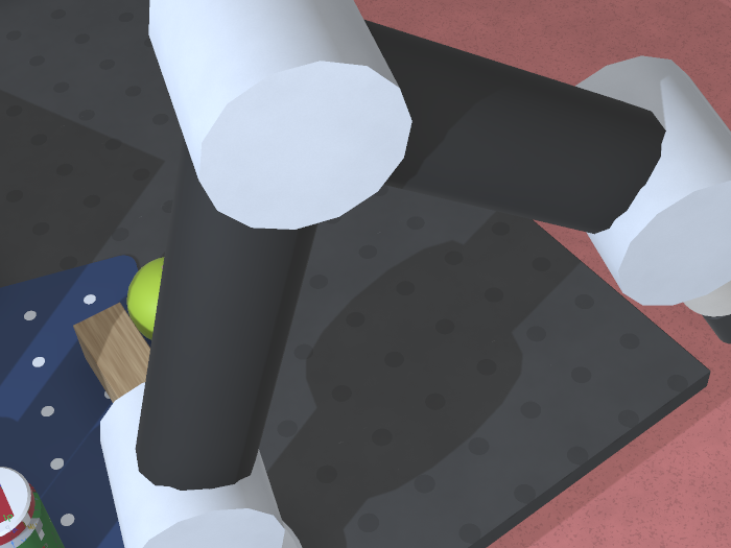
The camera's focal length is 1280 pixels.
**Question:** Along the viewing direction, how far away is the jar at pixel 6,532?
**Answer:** 90.5 centimeters

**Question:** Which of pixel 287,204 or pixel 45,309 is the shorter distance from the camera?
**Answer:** Pixel 287,204

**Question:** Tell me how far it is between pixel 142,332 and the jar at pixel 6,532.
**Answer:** 25.8 centimeters

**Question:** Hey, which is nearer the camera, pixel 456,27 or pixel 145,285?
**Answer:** Pixel 145,285

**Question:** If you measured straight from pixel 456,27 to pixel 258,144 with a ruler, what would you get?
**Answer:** 196.4 centimeters

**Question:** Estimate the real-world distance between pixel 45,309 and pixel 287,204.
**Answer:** 63.6 centimeters

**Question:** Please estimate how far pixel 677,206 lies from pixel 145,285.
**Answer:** 54.5 centimeters

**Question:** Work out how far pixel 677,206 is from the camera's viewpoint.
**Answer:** 69.7 centimeters

